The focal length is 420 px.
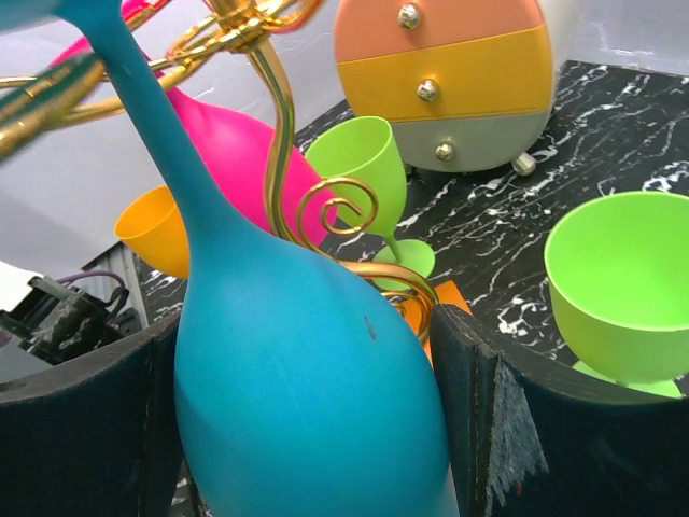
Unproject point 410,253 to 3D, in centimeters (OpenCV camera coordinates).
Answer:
(7.4, -1.0, 47.8)

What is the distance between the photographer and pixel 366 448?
0.086m

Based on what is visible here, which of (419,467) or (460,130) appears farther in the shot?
(460,130)

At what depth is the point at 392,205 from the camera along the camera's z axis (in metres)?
0.379

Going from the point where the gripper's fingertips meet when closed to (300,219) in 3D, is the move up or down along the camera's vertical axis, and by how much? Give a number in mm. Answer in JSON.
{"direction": "up", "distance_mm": 37}

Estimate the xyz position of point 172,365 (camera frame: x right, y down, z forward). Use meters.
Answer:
(-0.035, 0.021, 0.087)

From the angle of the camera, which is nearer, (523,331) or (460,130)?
(523,331)

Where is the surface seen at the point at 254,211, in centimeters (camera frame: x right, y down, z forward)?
(-5.6, -3.1, 26.0)

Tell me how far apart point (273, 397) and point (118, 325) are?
2.003 feet

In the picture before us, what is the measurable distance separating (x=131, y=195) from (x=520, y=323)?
0.674 metres

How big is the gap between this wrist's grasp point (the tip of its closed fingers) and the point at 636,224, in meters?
0.185

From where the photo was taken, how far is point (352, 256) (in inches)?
20.41

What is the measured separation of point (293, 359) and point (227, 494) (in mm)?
32

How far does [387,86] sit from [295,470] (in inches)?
17.59

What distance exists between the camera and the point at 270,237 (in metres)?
0.105

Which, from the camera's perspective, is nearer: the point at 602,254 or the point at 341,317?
the point at 341,317

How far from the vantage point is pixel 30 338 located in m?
0.438

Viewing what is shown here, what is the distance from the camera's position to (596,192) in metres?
0.437

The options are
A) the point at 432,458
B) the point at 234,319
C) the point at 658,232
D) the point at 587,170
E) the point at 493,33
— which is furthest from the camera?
the point at 587,170

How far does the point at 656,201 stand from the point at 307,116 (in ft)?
2.275

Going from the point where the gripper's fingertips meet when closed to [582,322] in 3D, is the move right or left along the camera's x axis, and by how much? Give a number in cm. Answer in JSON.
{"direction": "right", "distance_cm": 12.0}

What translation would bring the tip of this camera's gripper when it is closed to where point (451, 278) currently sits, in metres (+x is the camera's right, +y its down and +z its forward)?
(0.118, 0.000, 0.289)

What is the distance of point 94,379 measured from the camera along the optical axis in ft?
0.233

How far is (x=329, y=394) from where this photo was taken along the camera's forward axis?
0.087 m

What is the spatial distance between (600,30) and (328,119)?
44.1cm

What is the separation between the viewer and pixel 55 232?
71.8 centimetres

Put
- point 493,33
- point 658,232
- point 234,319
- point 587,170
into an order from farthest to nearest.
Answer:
point 587,170
point 493,33
point 658,232
point 234,319
